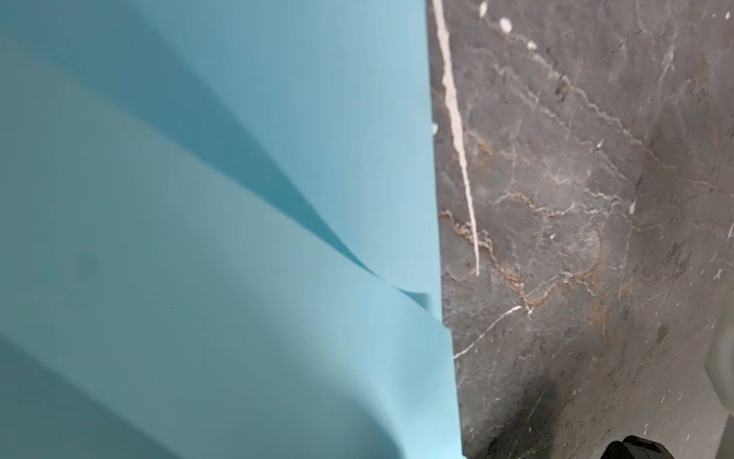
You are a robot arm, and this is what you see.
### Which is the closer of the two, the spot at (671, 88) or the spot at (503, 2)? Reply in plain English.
Of the spot at (671, 88) and the spot at (503, 2), nearest the camera position is the spot at (503, 2).

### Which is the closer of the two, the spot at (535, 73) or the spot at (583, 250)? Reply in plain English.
Of the spot at (535, 73) and the spot at (583, 250), nearest the camera position is the spot at (535, 73).

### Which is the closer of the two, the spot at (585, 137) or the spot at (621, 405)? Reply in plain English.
Of the spot at (585, 137) and the spot at (621, 405), nearest the camera position is the spot at (585, 137).

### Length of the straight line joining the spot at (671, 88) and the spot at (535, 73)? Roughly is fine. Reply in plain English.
From the spot at (671, 88) to the spot at (535, 73) it is 0.07 m.

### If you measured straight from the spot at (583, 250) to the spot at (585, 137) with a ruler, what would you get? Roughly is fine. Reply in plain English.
Between the spot at (583, 250) and the spot at (585, 137), the distance is 0.03 m.

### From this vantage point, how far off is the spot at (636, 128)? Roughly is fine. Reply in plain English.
The z-distance from the camera to the spot at (636, 128) is 0.13 m.

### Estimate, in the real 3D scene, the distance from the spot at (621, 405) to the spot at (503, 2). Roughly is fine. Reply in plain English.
The distance of the spot at (621, 405) from the spot at (503, 2) is about 0.19 m.

